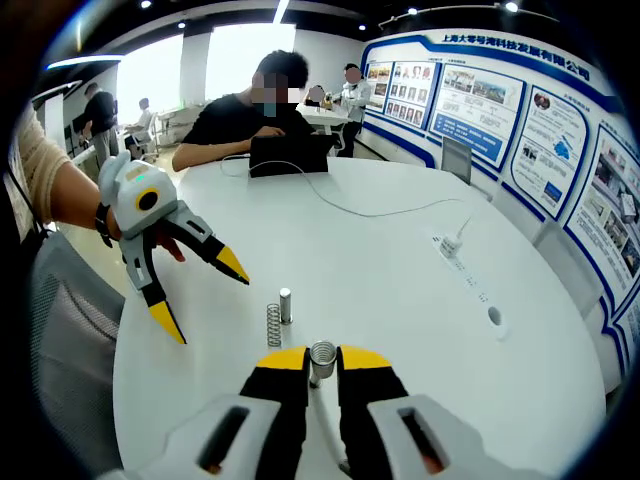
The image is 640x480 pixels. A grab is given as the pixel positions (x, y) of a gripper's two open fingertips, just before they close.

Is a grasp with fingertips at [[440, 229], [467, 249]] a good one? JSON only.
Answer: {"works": true}

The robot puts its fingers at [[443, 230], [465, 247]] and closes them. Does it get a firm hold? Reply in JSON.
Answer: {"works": true}

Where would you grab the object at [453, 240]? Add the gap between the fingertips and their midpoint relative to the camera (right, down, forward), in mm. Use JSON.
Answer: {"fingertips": [[443, 231], [465, 247]], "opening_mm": 56, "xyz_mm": [257, -16, 358]}

